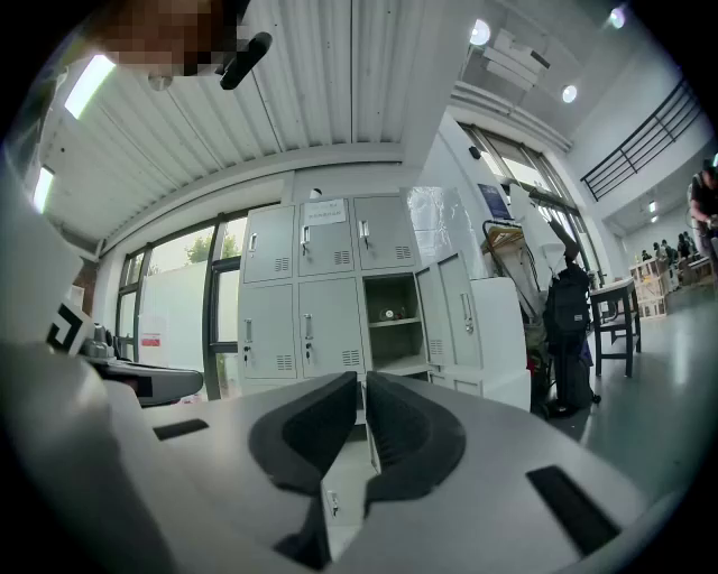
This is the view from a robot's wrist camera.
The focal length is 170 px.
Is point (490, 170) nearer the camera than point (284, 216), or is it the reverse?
point (284, 216)
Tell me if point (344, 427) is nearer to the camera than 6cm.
nope
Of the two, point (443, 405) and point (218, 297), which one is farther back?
point (218, 297)
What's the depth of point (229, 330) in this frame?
roughly 140cm
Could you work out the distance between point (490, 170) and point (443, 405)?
roughly 277cm
